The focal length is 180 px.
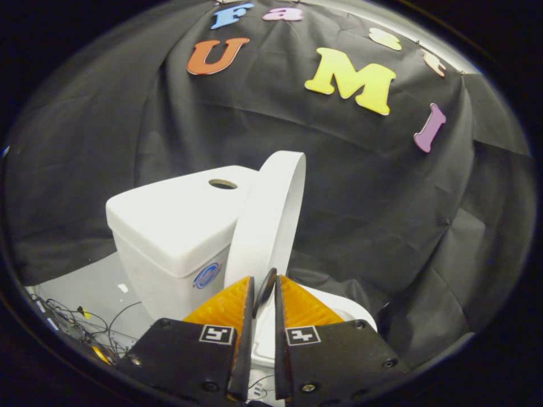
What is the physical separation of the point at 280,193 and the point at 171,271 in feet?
0.396

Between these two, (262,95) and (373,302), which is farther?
(373,302)

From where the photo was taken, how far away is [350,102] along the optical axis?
2.104 ft

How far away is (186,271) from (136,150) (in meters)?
1.207

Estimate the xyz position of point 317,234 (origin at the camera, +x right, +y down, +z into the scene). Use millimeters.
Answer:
(258, 200, 999)

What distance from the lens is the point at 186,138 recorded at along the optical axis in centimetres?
86.3

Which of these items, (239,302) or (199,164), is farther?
(199,164)

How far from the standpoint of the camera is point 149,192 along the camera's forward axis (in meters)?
0.181

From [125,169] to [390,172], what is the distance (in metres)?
1.552

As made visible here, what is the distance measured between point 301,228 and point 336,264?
0.382 meters

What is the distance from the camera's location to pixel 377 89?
557mm

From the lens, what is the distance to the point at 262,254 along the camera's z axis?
134mm

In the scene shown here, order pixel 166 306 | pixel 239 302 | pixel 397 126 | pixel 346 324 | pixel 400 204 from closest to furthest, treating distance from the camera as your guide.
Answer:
pixel 346 324
pixel 239 302
pixel 166 306
pixel 397 126
pixel 400 204

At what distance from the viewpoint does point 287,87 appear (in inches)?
26.74

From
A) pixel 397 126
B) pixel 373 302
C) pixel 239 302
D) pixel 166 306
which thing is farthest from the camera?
pixel 373 302

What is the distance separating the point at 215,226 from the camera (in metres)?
0.163

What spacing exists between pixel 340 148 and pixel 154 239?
83.3 cm

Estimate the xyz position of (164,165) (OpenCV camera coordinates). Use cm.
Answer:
(-65.5, -26.7, 95.5)

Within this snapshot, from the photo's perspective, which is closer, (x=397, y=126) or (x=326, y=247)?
(x=397, y=126)

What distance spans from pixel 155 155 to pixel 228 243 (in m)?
1.065

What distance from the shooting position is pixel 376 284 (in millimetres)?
966

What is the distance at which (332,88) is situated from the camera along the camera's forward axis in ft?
2.050

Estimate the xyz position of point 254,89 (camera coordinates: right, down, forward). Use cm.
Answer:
(-8.2, -63.7, 71.4)
